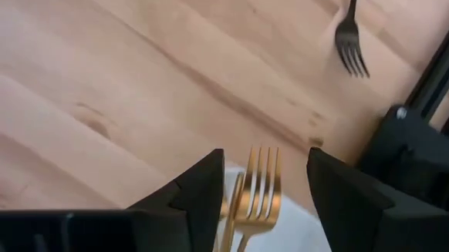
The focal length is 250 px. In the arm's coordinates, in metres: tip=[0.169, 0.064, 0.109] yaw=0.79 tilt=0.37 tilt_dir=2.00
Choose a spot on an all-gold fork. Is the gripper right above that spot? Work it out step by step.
All-gold fork: pixel (258, 183)
Going straight down, the gripper lands at: (237, 132)
Gap right in the picture ≈ 0.005 m
Gap up in the picture ≈ -0.025 m
Picture right, in the arm's axes = (cos(yaw), sin(yaw)) = (cos(0.79), sin(0.79)) = (0.704, 0.710)
Picture up, in the arm's axes = (-sin(yaw), cos(yaw)) = (-0.710, 0.704)
Move = gap right · picture right + gap up · picture up = 0.005 · (0.704, 0.710) + (-0.025) · (-0.710, 0.704) = (0.021, -0.014) m
Target = tip + move = (0.169, 0.064) + (0.021, -0.014) = (0.190, 0.050) m
Distance to move = √(0.021² + (-0.014)²) = 0.025 m
Lined up (within 0.02 m)? 0.025 ≥ 0.02, so no
